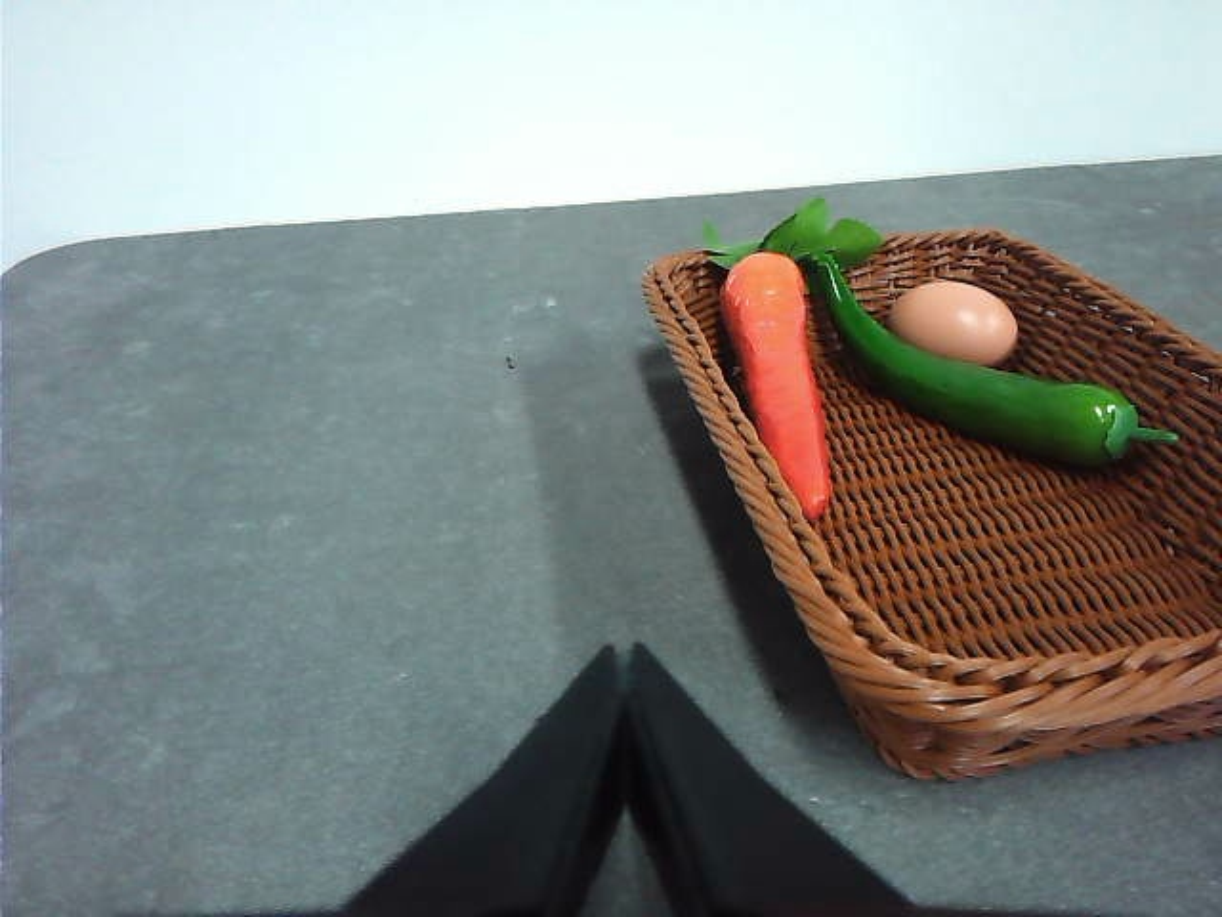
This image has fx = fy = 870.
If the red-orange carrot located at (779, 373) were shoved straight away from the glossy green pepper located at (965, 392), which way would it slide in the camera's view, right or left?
left
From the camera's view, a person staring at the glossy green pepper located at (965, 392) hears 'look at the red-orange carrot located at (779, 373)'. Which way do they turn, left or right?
left
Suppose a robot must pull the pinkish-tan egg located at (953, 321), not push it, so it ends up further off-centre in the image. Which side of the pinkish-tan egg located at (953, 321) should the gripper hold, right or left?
right
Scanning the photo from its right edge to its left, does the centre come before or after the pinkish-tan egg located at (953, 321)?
after
